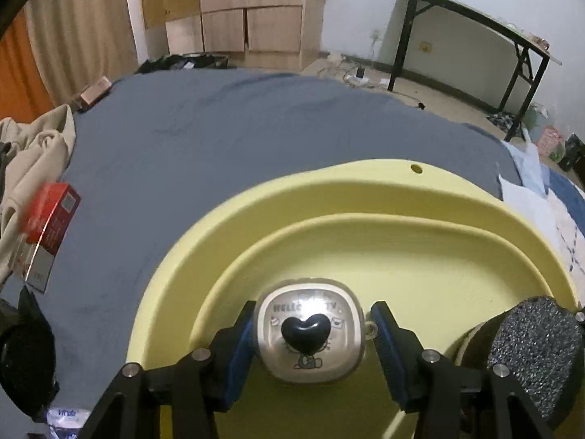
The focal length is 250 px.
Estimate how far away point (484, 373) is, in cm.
6.3
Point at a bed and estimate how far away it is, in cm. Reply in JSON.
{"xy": [203, 130], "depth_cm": 16.9}
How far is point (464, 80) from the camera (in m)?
1.214
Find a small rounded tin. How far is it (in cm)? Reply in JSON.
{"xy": [310, 336], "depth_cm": 7.9}
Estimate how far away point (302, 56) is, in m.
1.162
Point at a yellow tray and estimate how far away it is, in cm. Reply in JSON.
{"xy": [219, 236], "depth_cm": 9.5}
